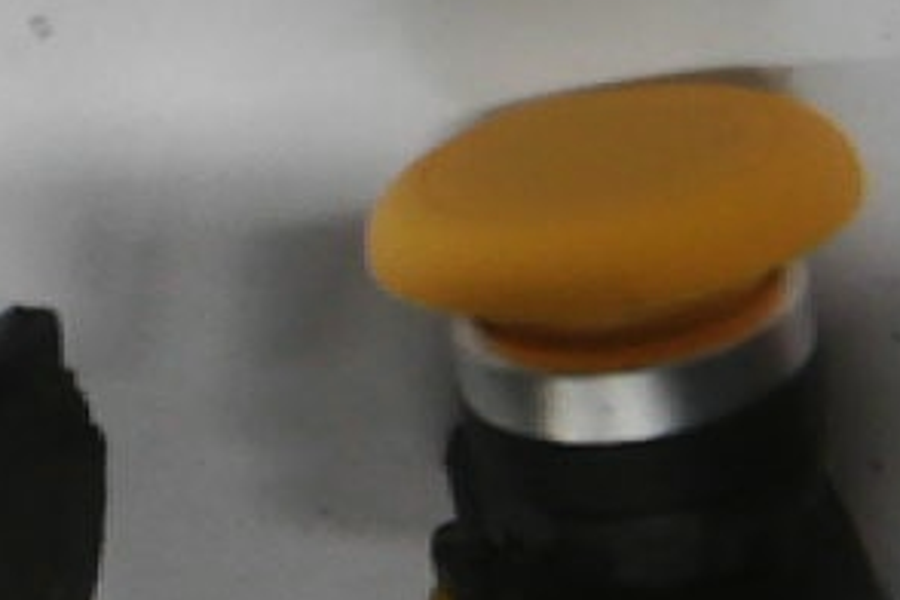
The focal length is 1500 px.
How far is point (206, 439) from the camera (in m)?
0.14
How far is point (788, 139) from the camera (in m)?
0.12
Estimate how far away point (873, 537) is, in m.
0.14
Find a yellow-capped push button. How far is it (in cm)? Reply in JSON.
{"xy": [626, 215], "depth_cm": 10.5}
